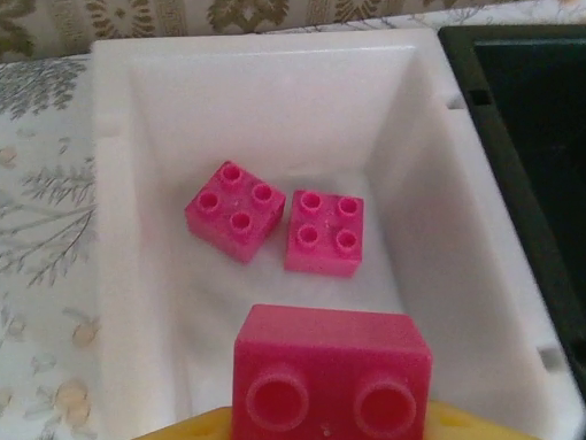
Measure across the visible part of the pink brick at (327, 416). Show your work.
True span ≈ 3.1 cm
Opposite edges: (232, 409), (423, 423)
Apparent span = √((423 - 232)² + (423 - 409)²) = 192 px
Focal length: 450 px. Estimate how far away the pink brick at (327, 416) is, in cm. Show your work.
Depth = focal length × true span / apparent span = 450 × 3.1 / 192 = 7.3 cm
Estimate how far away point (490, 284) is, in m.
0.14
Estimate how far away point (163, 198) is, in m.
0.19
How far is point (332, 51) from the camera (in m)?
0.16
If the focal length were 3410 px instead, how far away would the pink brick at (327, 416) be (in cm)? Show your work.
Depth = focal length × true span / apparent span = 3410 × 3.1 / 192 = 55.1 cm
